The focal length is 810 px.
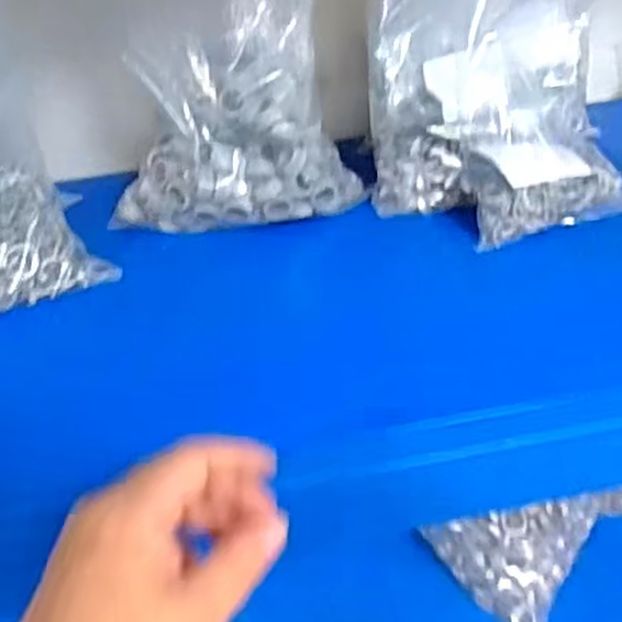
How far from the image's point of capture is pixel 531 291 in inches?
26.92

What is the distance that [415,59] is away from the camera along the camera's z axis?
576 millimetres

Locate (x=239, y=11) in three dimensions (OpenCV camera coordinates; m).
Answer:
(-0.048, -0.201, 0.532)

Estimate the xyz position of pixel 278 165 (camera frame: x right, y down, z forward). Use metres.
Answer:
(-0.023, -0.105, 0.579)

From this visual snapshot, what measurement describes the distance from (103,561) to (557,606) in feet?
2.17

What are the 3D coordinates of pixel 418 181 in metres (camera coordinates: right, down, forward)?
(0.080, -0.096, 0.597)

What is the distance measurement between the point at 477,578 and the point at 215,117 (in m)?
0.53

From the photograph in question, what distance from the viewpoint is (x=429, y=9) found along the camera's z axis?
55.8 centimetres

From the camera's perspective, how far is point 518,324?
707 millimetres

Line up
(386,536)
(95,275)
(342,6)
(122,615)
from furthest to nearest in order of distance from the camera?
(386,536) > (342,6) > (95,275) > (122,615)

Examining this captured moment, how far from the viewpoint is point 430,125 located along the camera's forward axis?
0.59m

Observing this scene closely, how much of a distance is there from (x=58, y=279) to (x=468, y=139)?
12.15 inches

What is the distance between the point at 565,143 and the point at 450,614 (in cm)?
46.5

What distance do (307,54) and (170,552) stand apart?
374 millimetres

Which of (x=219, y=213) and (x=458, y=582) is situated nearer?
(x=219, y=213)

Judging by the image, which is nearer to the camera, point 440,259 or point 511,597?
point 440,259

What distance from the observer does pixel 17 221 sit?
565 mm

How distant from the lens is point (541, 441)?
0.73 metres

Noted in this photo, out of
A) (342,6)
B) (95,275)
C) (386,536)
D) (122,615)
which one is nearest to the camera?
(122,615)

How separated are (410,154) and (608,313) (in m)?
0.22

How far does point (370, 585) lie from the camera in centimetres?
78.2

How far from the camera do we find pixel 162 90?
0.55m
